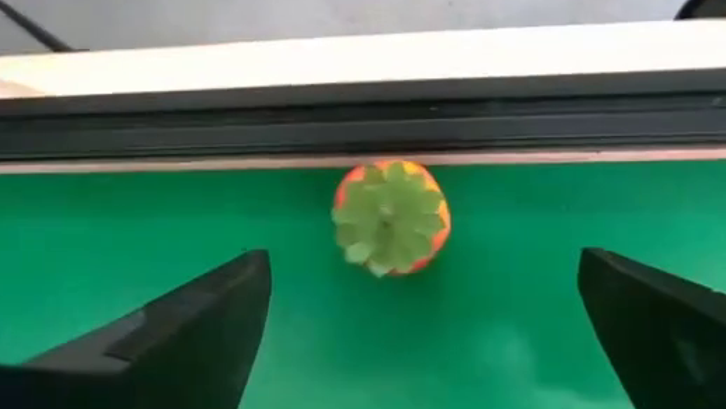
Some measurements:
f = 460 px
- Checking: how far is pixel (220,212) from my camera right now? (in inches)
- About 6.7 inches.
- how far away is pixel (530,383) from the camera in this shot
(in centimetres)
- About 14.3 centimetres.
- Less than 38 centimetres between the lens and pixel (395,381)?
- Yep.
